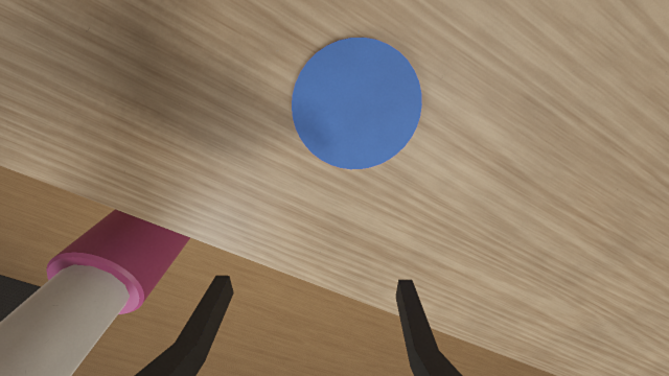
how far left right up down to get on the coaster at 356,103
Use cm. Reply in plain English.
Correction is 2.2 centimeters right and 5.4 centimeters up.

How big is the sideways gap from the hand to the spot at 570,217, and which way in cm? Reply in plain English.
About 21.3 centimeters right, I think.

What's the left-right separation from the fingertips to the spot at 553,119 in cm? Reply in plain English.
16.3 centimeters right, more or less.

